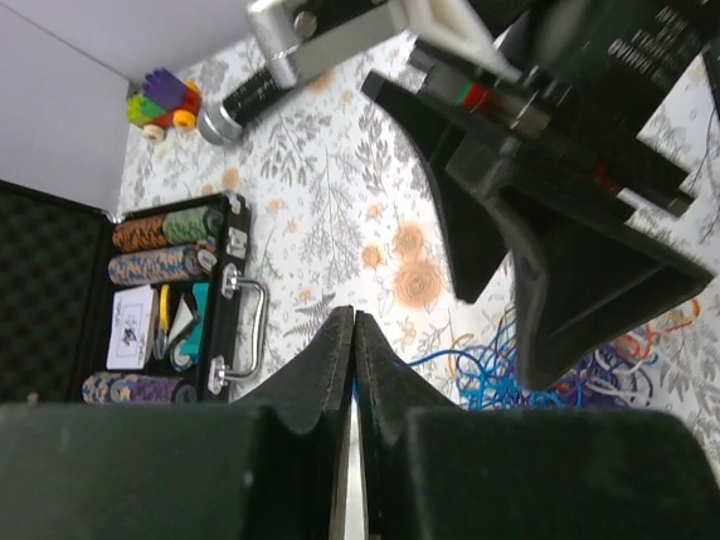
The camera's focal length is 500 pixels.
For the spot at [656, 66] and the spot at [528, 321], which is farther from the camera?
The spot at [528, 321].

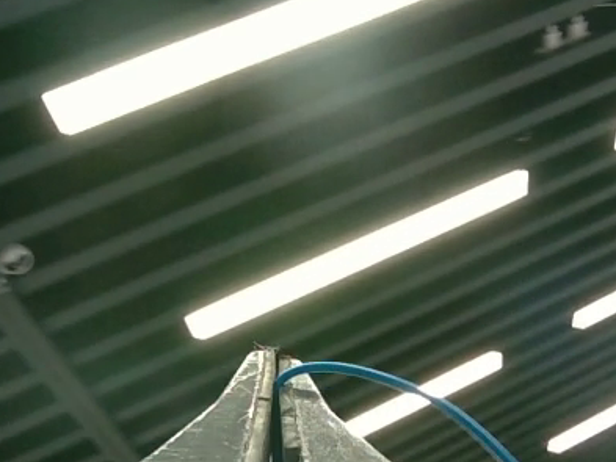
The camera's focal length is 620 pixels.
For the spot at [206, 209] and the spot at [394, 273], which is farther from the camera?
The spot at [394, 273].

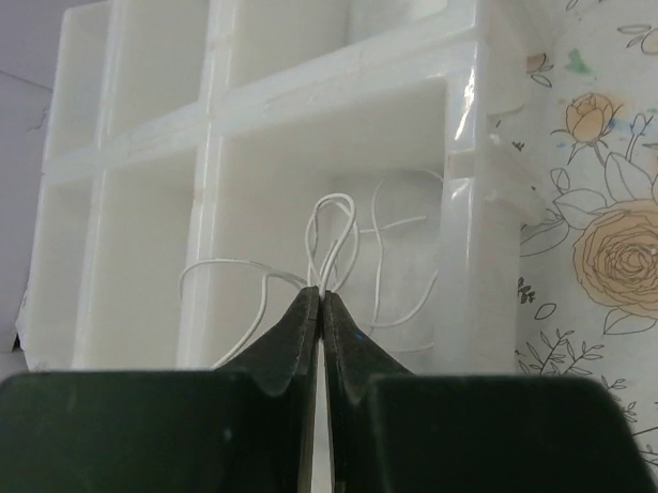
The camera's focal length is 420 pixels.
For the spot at [86, 54] and the spot at [431, 36], which is farther from the camera?
The spot at [86, 54].

